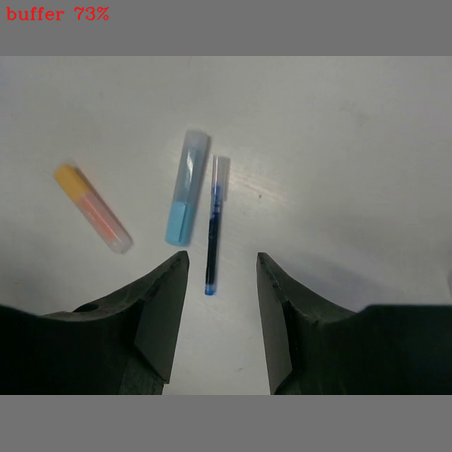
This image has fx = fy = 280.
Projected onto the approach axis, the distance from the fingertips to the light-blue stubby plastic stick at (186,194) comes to 12.2 centimeters.
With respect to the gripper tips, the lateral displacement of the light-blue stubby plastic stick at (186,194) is 4.2 centimeters left.
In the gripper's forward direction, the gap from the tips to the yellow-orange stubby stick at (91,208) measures 12.5 centimeters.
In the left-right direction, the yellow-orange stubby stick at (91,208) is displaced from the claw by 14.9 centimeters left.
